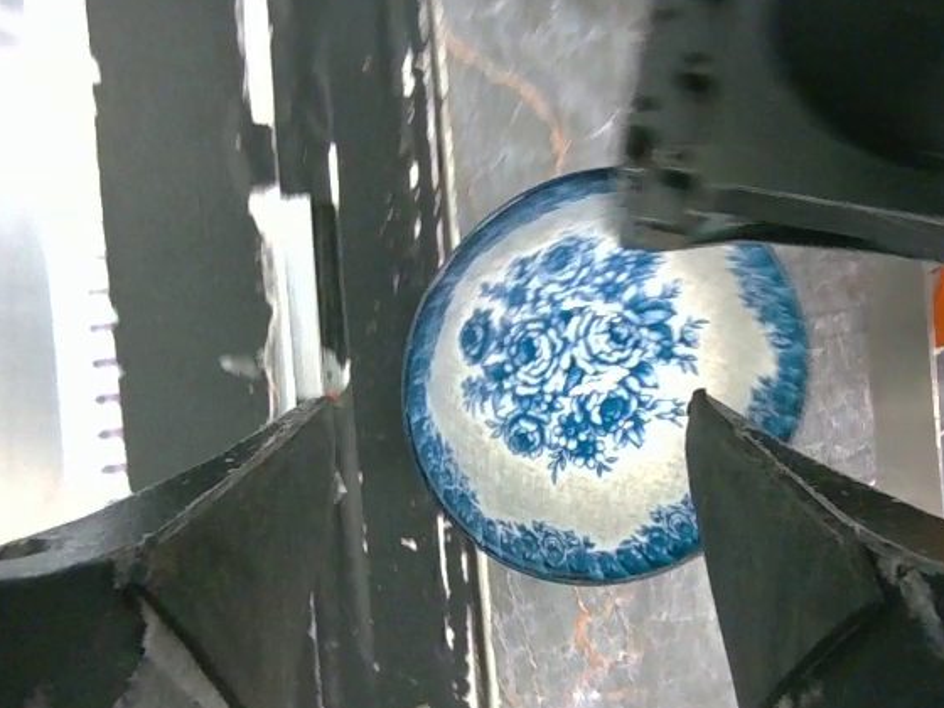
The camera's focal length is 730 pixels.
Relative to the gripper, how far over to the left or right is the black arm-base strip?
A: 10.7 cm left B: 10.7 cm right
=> A: 10.7 cm left
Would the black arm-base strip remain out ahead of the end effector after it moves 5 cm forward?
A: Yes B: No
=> A: Yes
